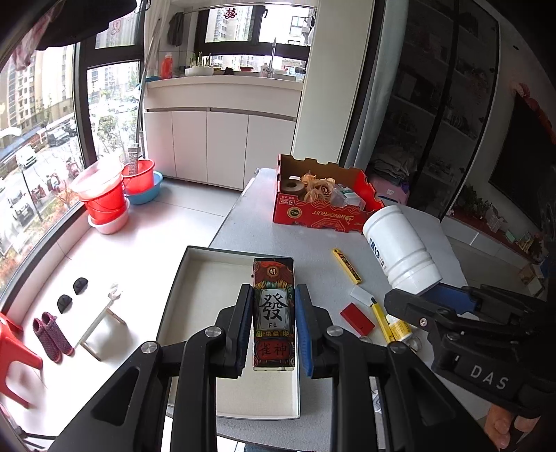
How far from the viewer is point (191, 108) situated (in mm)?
1146

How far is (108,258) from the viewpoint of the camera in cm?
97.2

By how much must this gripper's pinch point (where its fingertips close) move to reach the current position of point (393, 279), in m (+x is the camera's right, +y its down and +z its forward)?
(0.085, -0.005, 0.001)

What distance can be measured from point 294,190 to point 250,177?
88.1 centimetres

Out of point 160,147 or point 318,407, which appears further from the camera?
point 160,147

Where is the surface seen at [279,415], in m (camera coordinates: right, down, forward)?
(0.009, 0.251, 0.225)

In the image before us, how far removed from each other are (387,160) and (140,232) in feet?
5.204

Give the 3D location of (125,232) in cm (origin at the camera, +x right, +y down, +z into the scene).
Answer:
(-94.6, -3.0, 113.6)

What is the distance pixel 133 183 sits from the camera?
121.5 cm

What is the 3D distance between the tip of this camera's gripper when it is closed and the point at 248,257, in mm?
275

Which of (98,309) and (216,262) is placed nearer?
(216,262)

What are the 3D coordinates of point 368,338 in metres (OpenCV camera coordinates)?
(0.170, 0.180, 0.323)

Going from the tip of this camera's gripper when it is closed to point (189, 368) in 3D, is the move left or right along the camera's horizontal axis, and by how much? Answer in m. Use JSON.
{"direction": "left", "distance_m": 0.027}

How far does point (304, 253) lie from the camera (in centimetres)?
47.0

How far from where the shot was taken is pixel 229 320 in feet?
0.293

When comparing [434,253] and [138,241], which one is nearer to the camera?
[434,253]

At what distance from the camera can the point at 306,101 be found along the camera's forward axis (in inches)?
35.45

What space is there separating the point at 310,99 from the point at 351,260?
848 millimetres

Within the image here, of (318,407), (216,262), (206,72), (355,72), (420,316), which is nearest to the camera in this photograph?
(420,316)

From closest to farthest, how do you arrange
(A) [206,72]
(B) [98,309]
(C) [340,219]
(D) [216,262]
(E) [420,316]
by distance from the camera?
1. (E) [420,316]
2. (D) [216,262]
3. (C) [340,219]
4. (B) [98,309]
5. (A) [206,72]

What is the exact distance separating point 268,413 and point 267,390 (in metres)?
0.038

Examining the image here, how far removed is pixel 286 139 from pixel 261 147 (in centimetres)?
17.1

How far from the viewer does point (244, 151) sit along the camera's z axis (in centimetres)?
129.2

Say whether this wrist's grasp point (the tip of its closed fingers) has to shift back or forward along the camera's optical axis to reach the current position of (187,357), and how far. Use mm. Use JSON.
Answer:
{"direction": "back", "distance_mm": 69}

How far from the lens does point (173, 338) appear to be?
0.285m

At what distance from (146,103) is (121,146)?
0.400m

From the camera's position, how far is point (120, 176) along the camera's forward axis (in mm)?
1017
